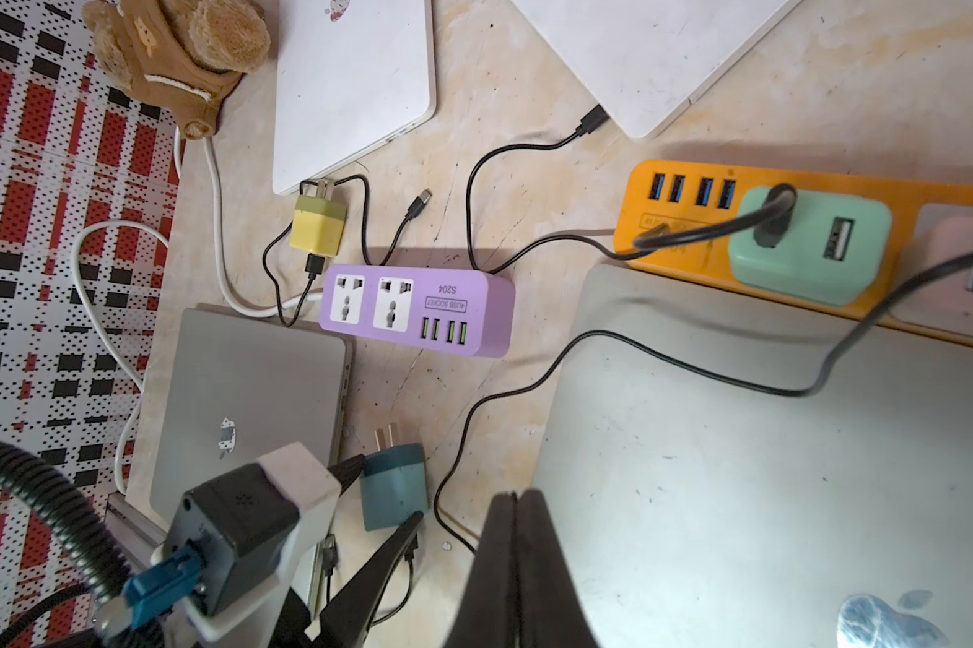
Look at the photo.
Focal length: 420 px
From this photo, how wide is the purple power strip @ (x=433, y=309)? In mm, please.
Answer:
48
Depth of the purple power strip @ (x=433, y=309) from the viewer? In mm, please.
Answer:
268
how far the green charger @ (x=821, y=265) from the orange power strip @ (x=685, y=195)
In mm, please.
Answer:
79
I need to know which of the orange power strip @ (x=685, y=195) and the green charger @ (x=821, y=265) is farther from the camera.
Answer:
orange power strip
